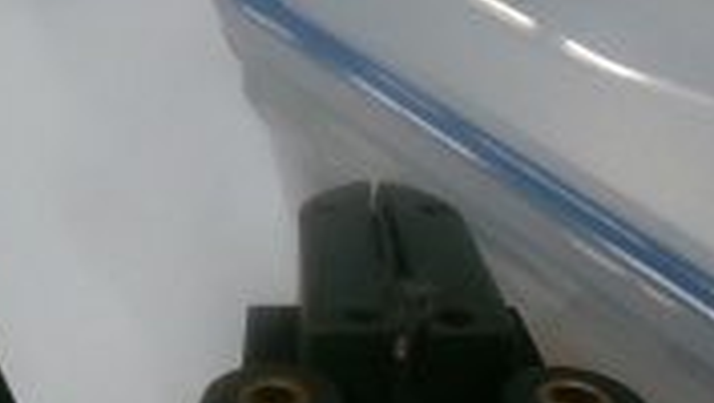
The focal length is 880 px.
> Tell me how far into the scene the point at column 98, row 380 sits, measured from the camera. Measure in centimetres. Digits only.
15.6
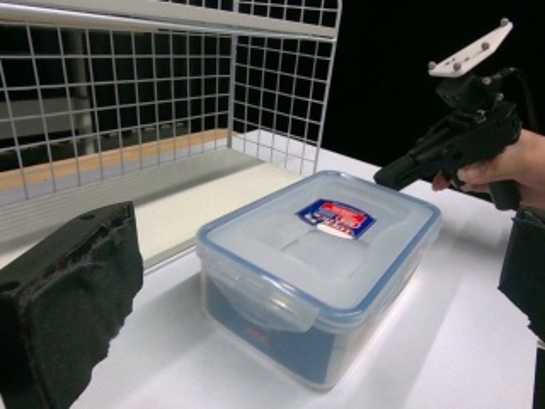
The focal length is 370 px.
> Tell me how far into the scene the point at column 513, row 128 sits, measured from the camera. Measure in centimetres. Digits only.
31.5
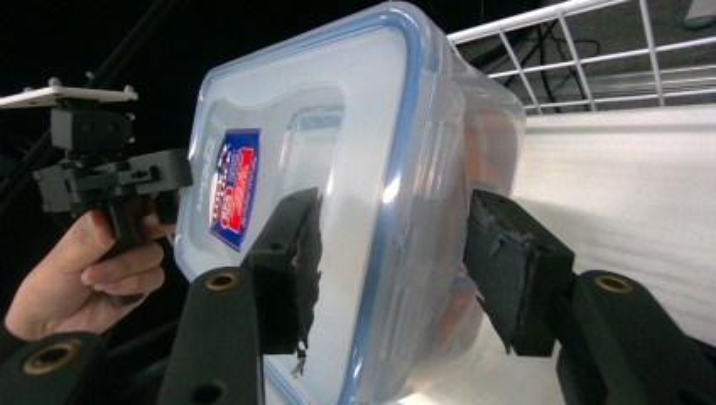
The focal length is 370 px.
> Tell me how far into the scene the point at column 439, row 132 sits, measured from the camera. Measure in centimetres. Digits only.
9.4
